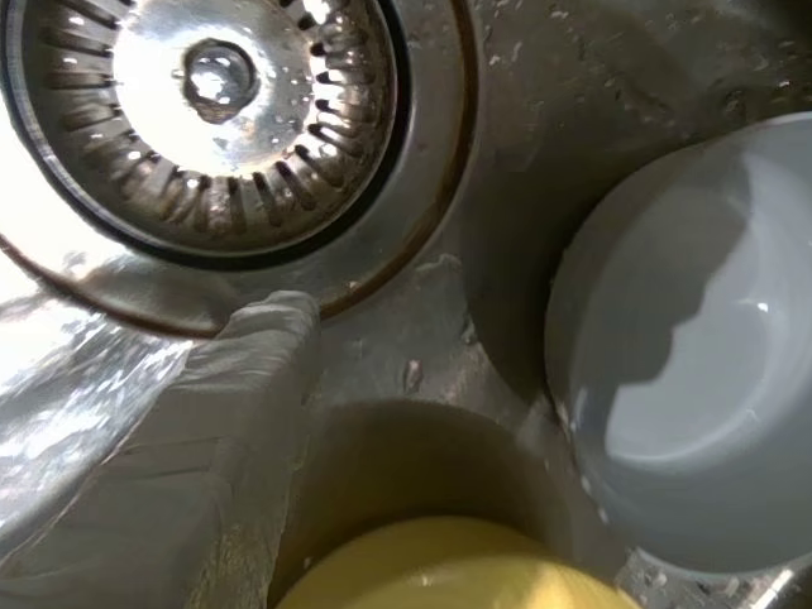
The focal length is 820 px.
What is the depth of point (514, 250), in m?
0.223
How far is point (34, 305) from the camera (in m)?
0.185
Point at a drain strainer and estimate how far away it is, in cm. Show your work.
Position in the image: (203, 86)
Edges: (13, 94), (397, 94)
Span in pixels = 397 − 13 = 384 px
Real span ≈ 8.4 cm
Depth = focal length × real span / span in pixels = 820 × 8.4 / 384 = 17.9 cm
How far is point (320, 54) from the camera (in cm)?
19.4
